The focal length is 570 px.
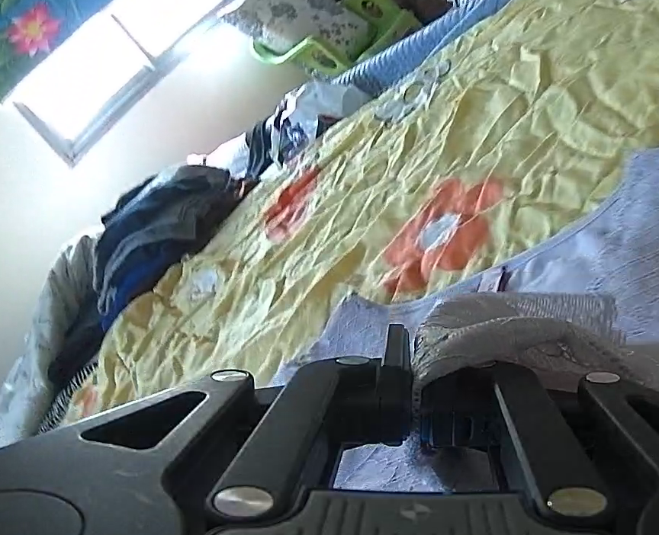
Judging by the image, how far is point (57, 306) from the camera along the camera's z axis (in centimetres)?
118.0

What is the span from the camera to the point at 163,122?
88.50 inches

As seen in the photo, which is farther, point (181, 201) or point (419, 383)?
point (181, 201)

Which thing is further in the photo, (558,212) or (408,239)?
(408,239)

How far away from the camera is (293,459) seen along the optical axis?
6.9 cm

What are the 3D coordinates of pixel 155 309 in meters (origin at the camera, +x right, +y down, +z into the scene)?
(-0.237, 0.060, 0.750)

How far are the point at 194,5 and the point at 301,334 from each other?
236.1 cm

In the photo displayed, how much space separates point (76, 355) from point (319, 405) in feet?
3.61

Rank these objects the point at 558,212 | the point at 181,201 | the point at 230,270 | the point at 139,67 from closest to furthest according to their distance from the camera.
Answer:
the point at 558,212, the point at 230,270, the point at 181,201, the point at 139,67

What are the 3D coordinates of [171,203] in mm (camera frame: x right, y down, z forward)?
(-243, -93, 843)

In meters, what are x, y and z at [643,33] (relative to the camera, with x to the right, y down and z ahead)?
(0.206, -0.153, 0.312)

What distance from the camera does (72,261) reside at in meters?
1.25

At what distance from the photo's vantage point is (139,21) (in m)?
2.21

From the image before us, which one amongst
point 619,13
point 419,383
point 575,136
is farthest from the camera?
point 619,13

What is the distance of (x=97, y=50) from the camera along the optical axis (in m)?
2.12

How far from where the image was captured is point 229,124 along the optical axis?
93.27 inches

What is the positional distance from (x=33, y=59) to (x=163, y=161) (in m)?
0.71

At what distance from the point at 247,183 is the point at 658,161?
30.64 inches

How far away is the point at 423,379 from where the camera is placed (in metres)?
0.10

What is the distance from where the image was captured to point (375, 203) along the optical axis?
1.509 ft

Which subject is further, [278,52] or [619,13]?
[278,52]

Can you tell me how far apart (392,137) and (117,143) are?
1.90 meters

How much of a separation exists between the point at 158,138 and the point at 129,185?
0.23 metres
